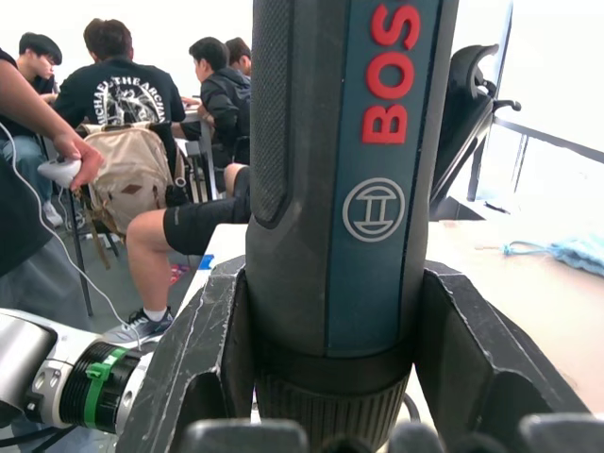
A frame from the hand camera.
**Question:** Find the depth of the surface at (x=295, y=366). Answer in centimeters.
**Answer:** About 7.4cm

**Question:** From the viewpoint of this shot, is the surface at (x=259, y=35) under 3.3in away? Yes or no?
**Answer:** Yes

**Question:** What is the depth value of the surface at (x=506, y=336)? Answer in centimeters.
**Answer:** About 6.1cm

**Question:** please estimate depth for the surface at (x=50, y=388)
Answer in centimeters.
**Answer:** About 23.9cm

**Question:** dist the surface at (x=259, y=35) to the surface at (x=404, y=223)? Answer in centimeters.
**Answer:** About 4.1cm

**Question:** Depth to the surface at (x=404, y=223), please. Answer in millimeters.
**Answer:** About 65mm

